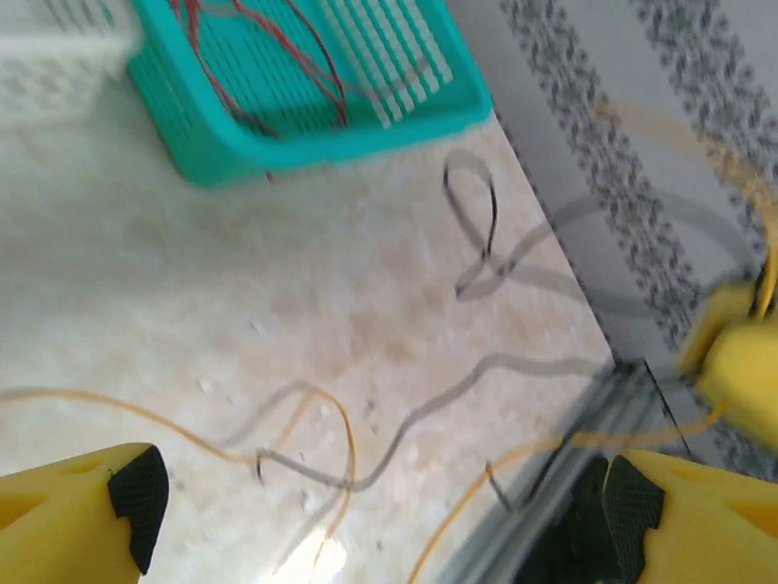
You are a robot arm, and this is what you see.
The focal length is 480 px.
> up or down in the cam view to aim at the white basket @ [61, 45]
up
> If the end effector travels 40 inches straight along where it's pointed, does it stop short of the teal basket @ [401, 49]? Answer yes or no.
no
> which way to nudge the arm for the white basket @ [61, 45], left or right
left
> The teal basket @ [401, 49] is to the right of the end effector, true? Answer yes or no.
yes
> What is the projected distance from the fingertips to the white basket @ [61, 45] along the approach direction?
6.3 inches
